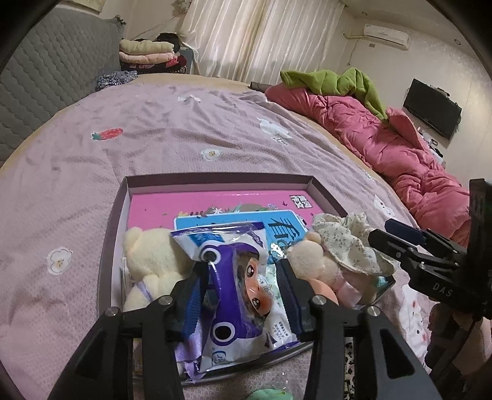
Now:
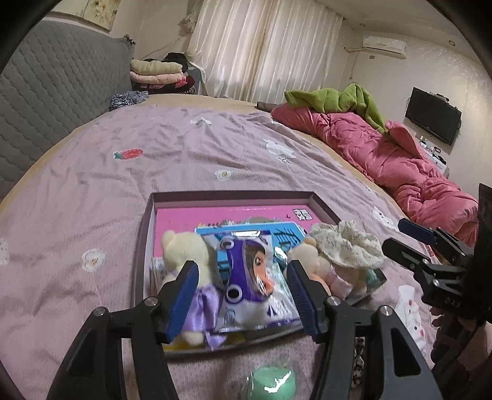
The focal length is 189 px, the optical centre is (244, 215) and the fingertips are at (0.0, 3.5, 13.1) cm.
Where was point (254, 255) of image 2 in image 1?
[246, 264]
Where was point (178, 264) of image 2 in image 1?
[145, 273]
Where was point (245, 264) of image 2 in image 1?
[236, 281]
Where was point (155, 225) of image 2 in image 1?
[129, 215]
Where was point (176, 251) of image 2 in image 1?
[141, 255]
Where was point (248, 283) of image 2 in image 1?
[241, 309]
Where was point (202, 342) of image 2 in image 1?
[182, 373]
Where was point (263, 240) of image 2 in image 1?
[256, 239]
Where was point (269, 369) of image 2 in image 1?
[265, 390]
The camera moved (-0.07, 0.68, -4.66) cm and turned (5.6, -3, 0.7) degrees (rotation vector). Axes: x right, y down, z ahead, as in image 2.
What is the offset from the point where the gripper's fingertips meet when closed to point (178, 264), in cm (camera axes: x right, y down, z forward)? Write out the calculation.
Match in image 1: (145, 273)
Lens distortion: too large to triangulate
Depth ~ 14.8 cm
Right of the camera ~ -5.5 cm
Down from the camera ~ 4.1 cm
Offset = (right, down, depth) - fingertips = (-5.5, 4.1, 14.8) - (0.0, 3.5, 13.1) = (-5.5, 0.6, 1.7) cm
Would closing now pinch that exact spot? no
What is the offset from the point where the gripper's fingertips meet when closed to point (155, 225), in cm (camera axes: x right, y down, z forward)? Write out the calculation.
Match in image 1: (129, 215)
Lens distortion: too large to triangulate
Depth ~ 24.8 cm
Right of the camera ~ -12.6 cm
Down from the camera ~ 1.4 cm
Offset = (right, down, depth) - fingertips = (-12.6, 1.4, 24.8) - (0.0, 3.5, 13.1) = (-12.6, -2.1, 11.7) cm
Would closing now pinch that exact spot? no
